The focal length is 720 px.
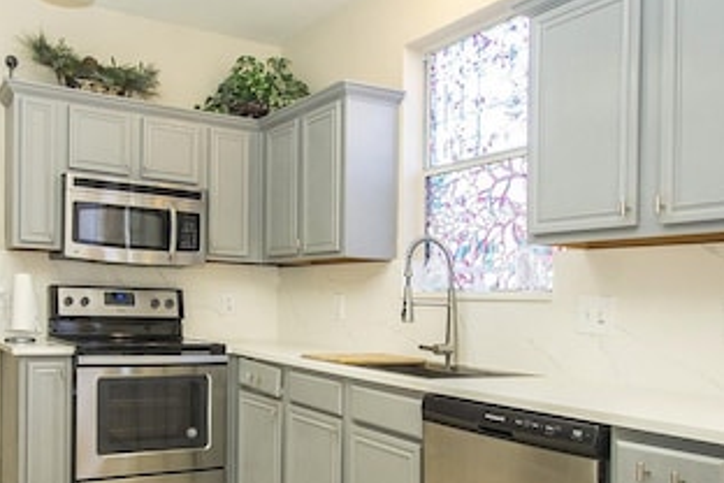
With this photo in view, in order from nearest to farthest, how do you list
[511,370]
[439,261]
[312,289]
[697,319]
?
[697,319]
[511,370]
[439,261]
[312,289]

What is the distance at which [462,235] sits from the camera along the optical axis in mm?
3417

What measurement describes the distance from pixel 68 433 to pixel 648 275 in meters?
2.50

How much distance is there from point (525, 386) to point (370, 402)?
590 mm

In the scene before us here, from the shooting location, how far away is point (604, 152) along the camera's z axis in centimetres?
233

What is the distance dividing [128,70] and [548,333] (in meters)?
2.59

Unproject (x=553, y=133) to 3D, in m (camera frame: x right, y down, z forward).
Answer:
(0.60, -0.33, 2.50)

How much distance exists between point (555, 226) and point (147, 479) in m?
2.20

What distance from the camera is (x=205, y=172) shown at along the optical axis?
159 inches

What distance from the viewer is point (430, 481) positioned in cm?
231

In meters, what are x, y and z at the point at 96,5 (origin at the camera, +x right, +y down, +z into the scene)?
(-1.53, -1.34, 4.12)

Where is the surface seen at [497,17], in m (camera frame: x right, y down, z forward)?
(0.56, -0.95, 3.37)

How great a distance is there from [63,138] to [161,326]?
114 centimetres

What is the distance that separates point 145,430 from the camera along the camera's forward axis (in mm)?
3302

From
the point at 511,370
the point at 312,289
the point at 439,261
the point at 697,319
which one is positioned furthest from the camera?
the point at 312,289

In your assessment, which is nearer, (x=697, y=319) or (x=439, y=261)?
(x=697, y=319)

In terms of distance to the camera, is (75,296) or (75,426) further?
(75,296)

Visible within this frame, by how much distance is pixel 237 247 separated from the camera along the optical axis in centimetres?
412

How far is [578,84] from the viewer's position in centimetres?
243

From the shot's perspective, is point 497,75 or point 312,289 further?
point 312,289

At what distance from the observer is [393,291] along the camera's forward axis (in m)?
3.67

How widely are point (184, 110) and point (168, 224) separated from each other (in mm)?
652

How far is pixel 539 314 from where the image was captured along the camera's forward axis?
2.89 m
